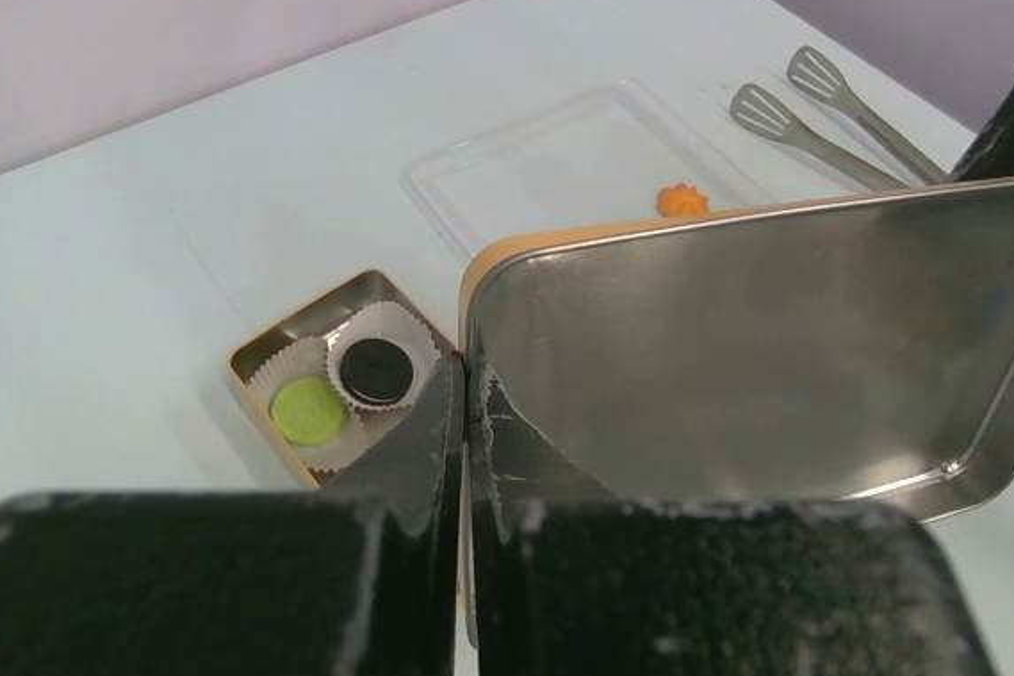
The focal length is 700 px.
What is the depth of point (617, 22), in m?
0.728
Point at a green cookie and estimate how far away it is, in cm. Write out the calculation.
Location: (309, 412)
Endpoints: (287, 383), (328, 439)
Span in the image = √((328 − 287)² + (439 − 383)²) = 69 px
Physical span ≈ 4.4 cm
Depth = focal length × physical span / span in the image = 700 × 4.4 / 69 = 44.6 cm
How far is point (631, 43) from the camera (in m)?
0.709
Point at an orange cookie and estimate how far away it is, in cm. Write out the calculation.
Location: (679, 200)
Endpoints: (658, 200), (708, 200)
Span in the image = 708 − 658 = 50 px
Physical span ≈ 4.1 cm
Depth = focal length × physical span / span in the image = 700 × 4.1 / 50 = 57.4 cm
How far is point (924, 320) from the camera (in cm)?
20.1
